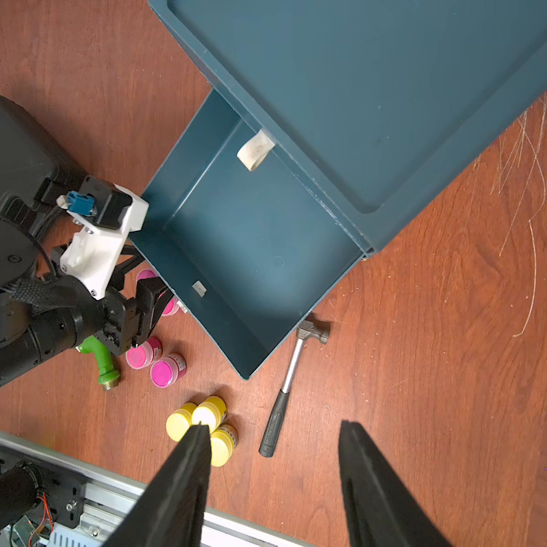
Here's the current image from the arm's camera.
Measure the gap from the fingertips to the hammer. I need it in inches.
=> 11.9
